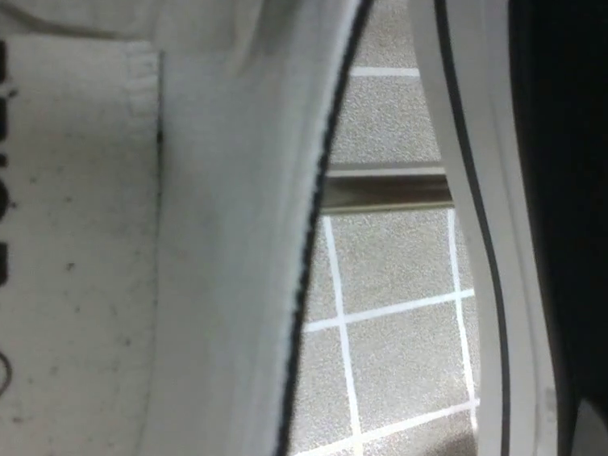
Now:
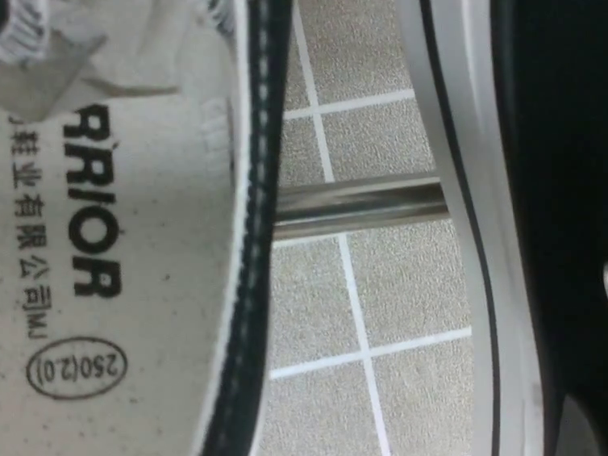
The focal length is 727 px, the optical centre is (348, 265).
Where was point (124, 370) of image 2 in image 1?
[6, 382]
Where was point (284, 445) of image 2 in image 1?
hidden
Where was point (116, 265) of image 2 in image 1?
[3, 246]
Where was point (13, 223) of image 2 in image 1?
out of view
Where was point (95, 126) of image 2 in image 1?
out of view
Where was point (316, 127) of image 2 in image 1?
hidden
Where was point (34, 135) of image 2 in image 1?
out of view
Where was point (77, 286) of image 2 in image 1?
out of view
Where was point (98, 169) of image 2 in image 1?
out of view
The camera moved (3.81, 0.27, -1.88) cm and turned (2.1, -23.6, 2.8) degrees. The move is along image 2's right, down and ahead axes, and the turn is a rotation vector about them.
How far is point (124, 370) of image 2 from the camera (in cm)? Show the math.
Same point in image 1: (6, 382)
Lens distortion: small
Corrected for the turn = (6, 382) rotated by (-2.1, 23.6, -2.8) degrees = (333, 406)
Shift in x = 333 - 124 = 209 px
Pixels from centre = 333 - 348 = -15 px
Depth = (focal length × move right - pixels from centre × move ahead) / shift = (727 × 3.81 - (-15) × (-1.88)) / 209 = (2769.87 - 28.2) / 209 = 2741.67 / 209 = 13.1 cm
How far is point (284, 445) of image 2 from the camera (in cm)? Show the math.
Same point in image 1: hidden, so can't triangulate
Depth by eye ≈ 22.5 cm
